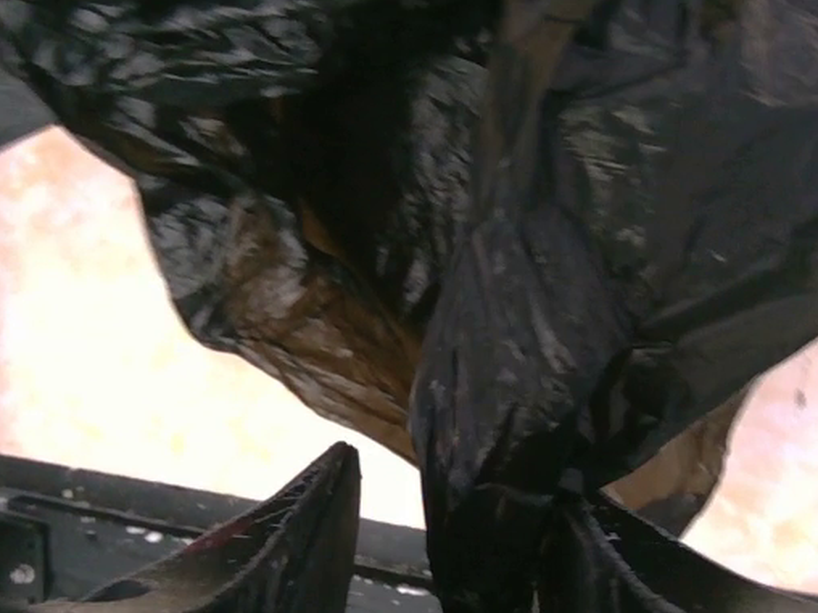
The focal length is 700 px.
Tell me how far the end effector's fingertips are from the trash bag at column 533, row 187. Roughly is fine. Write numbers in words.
Sixty-three millimetres.

